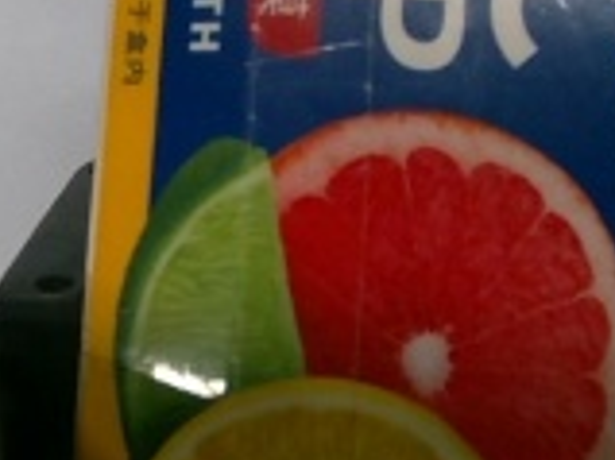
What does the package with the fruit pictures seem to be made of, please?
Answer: It seems to be made of thin printed cardboard with a shiny surface.
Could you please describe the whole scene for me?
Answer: A printed package with a blue front and a yellow edge fills most of the view, decorated with pictures of sliced citrus fruit in red, green and yellow. Parts of white lettering and a red patch appear near its top, and light reflects off its shiny surface. A dark object is partly visible at the left edge, against a pale grey background.
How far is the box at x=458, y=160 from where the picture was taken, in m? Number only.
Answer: 0.069
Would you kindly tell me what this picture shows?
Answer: It shows a close-up of a blue and yellow package printed with citrus slices, with a dark object partly visible on the left.
